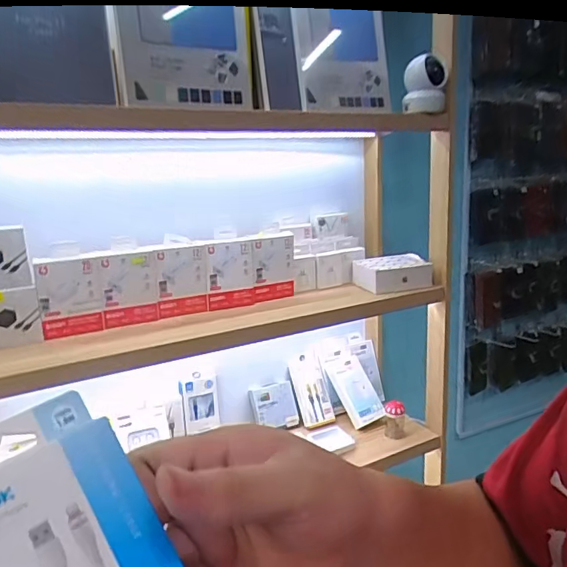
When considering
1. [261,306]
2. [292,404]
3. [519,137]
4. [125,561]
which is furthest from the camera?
[519,137]

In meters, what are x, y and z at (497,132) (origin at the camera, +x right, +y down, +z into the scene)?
(0.635, -0.447, 1.450)

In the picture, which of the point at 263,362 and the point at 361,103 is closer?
the point at 361,103

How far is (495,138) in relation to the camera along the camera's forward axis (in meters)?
1.454

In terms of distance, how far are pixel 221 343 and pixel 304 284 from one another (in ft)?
0.977

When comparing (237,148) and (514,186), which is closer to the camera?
(237,148)

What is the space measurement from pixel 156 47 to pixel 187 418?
79.2 centimetres

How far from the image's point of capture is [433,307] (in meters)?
1.115

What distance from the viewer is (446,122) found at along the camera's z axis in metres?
1.018

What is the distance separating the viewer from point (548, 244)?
1616mm

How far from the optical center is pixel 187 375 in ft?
3.653

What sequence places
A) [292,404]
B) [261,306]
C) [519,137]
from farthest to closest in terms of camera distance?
[519,137] > [292,404] > [261,306]

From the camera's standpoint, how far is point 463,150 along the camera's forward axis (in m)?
1.426

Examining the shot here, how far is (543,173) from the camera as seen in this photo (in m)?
1.509

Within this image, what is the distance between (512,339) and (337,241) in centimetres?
82.3

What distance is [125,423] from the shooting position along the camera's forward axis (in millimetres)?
1057

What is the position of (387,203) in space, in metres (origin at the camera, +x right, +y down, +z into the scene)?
(0.288, -0.220, 1.350)

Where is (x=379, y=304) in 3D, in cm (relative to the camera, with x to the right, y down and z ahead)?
(20.1, 4.4, 102.7)

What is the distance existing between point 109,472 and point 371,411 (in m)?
1.106

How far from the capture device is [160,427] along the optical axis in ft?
3.449

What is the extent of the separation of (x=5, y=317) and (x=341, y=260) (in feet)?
2.276

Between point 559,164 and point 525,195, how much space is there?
14.7cm

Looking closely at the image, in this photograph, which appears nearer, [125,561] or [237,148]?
[125,561]
